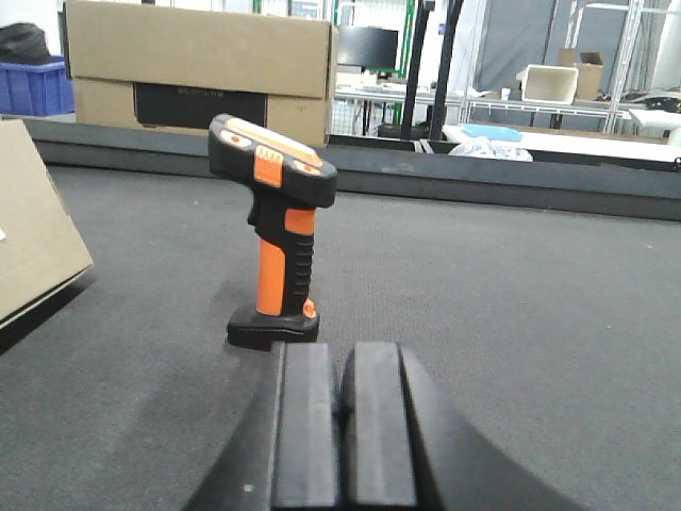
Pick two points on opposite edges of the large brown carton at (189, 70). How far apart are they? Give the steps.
Real size ≈ 47.9 cm
Edges: (68, 59), (334, 84)
Size in the image = √((334 - 68)² + (84 - 59)²) = 267 px
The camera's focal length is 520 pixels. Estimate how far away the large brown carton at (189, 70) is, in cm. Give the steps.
Distance = focal length × real size / size in the image = 520 × 47.9 / 267 = 93.3 cm
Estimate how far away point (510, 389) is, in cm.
41.3
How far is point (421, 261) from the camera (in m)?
0.666
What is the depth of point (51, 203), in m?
0.493
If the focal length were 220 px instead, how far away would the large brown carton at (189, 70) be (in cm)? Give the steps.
Distance = focal length × real size / size in the image = 220 × 47.9 / 267 = 39.5 cm
